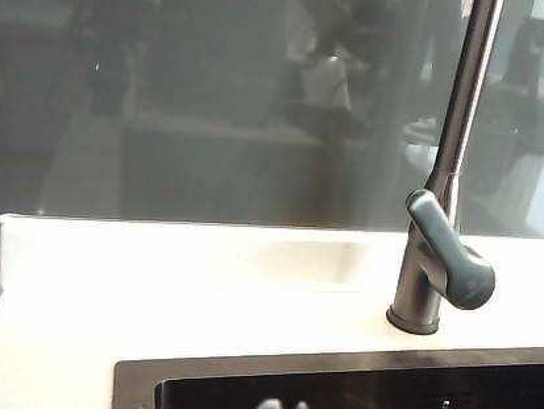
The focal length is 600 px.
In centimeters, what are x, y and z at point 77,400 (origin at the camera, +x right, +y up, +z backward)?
(-11.8, -12.0, -38.9)

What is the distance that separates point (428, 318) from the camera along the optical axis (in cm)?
50.8

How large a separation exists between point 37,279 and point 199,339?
0.481ft

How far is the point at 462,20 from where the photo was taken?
51.9 centimetres

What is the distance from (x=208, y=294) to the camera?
0.538 meters

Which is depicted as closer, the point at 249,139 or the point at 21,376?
the point at 21,376

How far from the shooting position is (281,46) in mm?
497

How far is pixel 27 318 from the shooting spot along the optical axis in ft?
1.551

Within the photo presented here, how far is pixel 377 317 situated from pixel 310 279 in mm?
71

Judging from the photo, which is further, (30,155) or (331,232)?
(331,232)

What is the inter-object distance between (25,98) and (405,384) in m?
0.358

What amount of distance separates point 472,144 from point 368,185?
114mm

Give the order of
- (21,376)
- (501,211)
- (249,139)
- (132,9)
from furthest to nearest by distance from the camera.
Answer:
(501,211) > (249,139) > (132,9) > (21,376)

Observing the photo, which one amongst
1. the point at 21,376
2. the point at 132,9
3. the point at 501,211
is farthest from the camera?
the point at 501,211

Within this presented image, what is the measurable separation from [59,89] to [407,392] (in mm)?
351

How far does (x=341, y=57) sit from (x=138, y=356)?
0.944ft

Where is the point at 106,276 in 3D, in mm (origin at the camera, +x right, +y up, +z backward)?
(-137, -60, -521)

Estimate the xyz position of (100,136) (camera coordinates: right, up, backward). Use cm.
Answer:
(-13.5, 5.4, -49.5)

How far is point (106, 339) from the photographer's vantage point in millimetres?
456

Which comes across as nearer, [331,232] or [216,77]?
[216,77]

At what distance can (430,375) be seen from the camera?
0.453 meters

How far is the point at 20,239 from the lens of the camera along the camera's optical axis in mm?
500

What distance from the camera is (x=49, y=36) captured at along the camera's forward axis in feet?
1.516
